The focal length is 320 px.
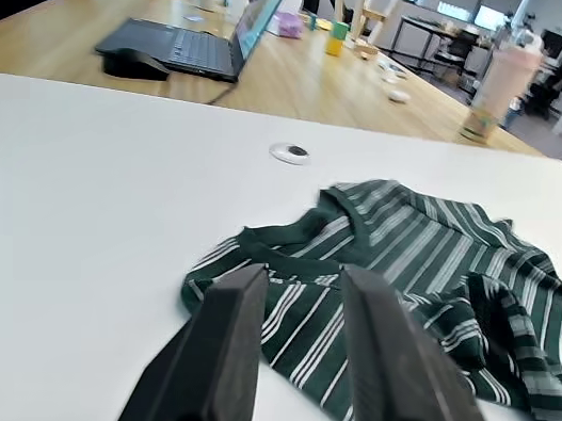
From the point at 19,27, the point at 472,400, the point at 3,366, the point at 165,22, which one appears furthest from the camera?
the point at 165,22

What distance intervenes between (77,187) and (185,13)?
81.9 cm

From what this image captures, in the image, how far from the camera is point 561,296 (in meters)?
0.289

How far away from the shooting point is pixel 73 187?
0.911ft

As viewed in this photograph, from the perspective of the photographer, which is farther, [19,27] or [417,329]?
[19,27]

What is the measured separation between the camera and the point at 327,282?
0.236m

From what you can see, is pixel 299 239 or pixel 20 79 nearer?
pixel 299 239

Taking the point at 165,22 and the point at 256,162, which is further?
the point at 165,22

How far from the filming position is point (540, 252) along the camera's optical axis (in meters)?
0.318

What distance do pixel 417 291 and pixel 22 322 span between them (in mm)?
267

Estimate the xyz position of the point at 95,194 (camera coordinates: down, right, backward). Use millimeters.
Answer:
(-12, -153, -276)

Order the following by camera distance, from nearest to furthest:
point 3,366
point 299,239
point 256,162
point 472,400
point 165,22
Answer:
point 472,400
point 3,366
point 299,239
point 256,162
point 165,22

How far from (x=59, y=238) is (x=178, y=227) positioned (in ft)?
0.262

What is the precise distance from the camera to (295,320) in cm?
20.8

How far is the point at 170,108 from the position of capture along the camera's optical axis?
16.97 inches

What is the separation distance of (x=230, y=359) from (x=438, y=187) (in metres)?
0.433

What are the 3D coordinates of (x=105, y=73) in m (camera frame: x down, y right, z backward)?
(-0.199, -0.257, -0.505)

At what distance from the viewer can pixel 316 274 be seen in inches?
9.54

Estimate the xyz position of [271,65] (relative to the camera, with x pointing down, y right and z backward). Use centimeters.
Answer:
(-31.0, -2.0, -73.0)

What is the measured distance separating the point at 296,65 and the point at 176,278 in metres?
0.682

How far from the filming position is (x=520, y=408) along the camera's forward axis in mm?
193

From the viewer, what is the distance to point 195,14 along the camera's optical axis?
37.60 inches

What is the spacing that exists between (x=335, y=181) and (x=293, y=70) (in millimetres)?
454
